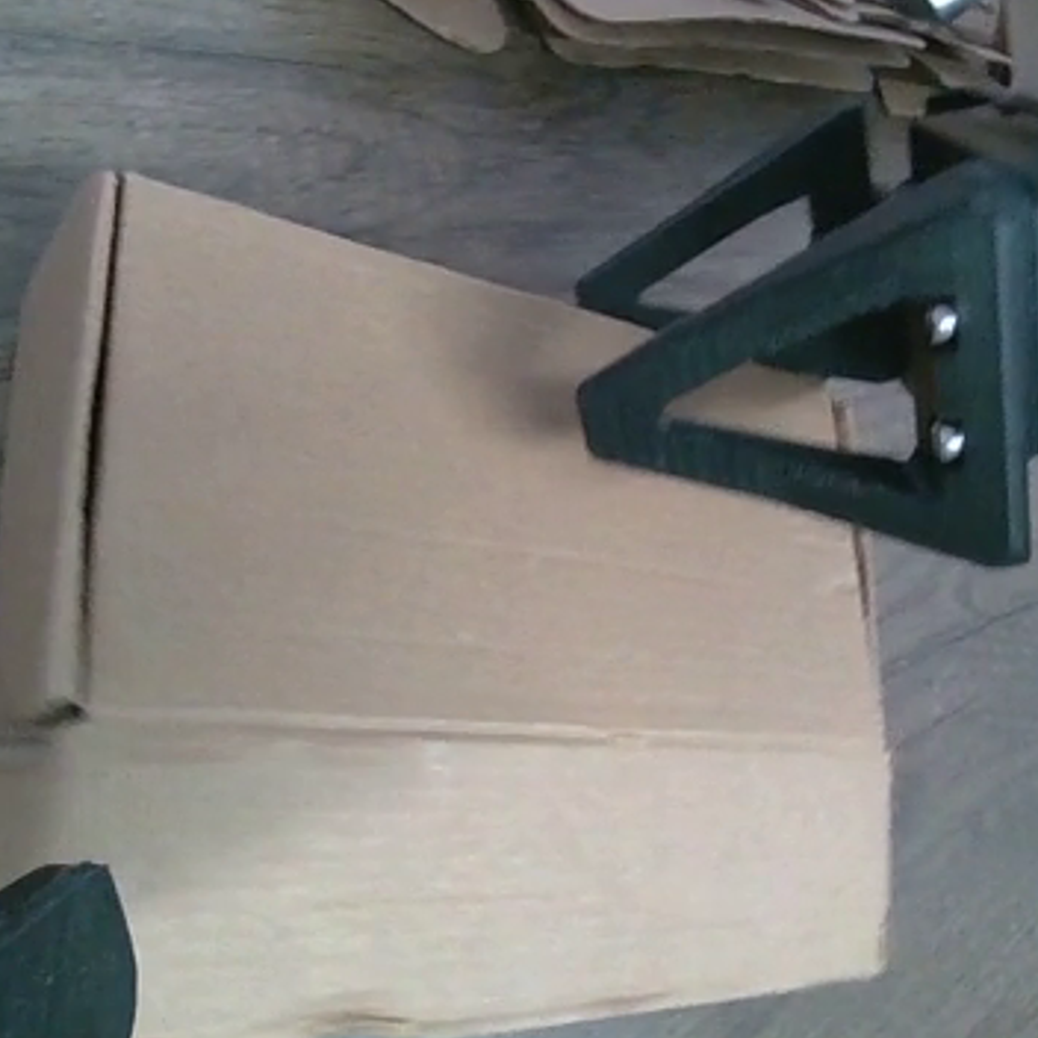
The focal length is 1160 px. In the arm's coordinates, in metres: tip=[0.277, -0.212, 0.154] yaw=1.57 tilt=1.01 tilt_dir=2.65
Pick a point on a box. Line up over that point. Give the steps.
Box: pixel (446, 720)
Spot straight below the gripper: (212, 962)
Gap right in the image ~ 0.030 m
Gap up in the image ~ 0.037 m
Image right, in the arm's axes = (cos(yaw), sin(yaw)) = (cos(1.57), sin(1.57)) = (0.001, 1.000)
Image up, in the arm's axes = (-sin(yaw), cos(yaw)) = (-1.000, 0.001)
Move = gap right * image right + gap up * image up = 0.030 * (0.001, 1.000) + 0.037 * (-1.000, 0.001) = (-0.037, 0.030) m
Target = tip + move = (0.277, -0.212) + (-0.037, 0.030) = (0.240, -0.182) m
Length of the move = sqrt((-0.037)**2 + 0.030**2) = 0.048 m
Already lined up (within 0.02 m)? 0.048 >= 0.02, so no
